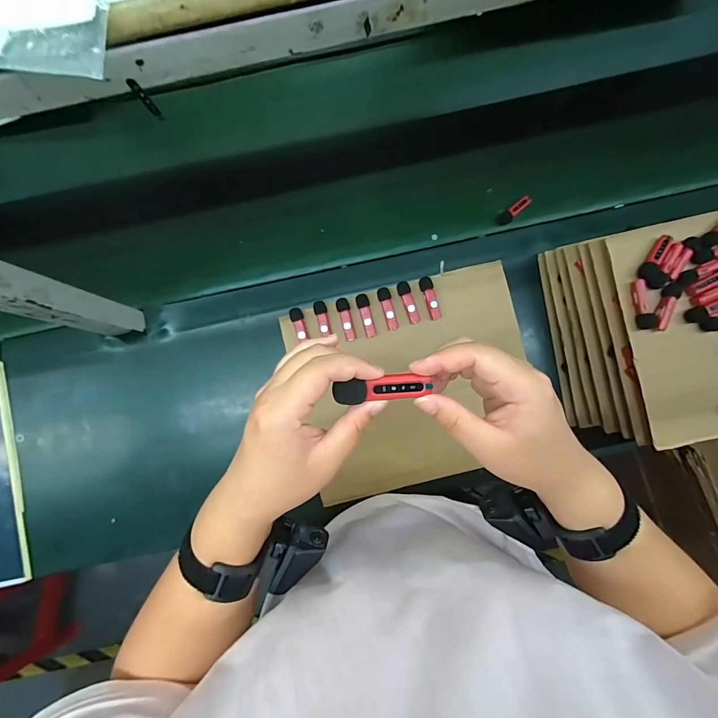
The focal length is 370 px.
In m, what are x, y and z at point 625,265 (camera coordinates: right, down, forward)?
(0.355, -0.124, 0.492)

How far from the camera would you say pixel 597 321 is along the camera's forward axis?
545 millimetres

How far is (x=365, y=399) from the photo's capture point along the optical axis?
0.236 m

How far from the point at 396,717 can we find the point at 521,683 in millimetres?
65

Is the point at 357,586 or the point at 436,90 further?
the point at 436,90

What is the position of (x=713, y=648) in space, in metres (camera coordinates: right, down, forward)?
(0.223, 0.182, 0.232)

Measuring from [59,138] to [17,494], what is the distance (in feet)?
2.222

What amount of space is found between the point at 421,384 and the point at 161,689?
10.79 inches

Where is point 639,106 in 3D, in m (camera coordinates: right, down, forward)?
(0.578, -0.521, 0.760)

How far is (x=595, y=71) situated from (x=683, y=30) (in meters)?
0.144

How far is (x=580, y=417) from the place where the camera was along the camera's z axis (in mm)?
600

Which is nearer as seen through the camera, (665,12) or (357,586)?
(357,586)

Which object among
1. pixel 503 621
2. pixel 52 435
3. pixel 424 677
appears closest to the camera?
pixel 424 677

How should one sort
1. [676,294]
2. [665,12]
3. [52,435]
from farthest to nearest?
[665,12]
[52,435]
[676,294]

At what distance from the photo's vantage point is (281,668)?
20.8 centimetres

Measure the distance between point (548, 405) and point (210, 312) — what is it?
0.563 metres

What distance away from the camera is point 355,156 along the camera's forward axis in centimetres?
81.3

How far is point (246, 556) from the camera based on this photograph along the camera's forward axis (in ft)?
0.843

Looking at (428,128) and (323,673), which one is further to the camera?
(428,128)

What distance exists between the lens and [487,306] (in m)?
0.559

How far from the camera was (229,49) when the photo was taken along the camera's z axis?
8.90 inches

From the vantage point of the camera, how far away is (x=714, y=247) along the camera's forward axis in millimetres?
493

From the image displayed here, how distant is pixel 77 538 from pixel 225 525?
572mm
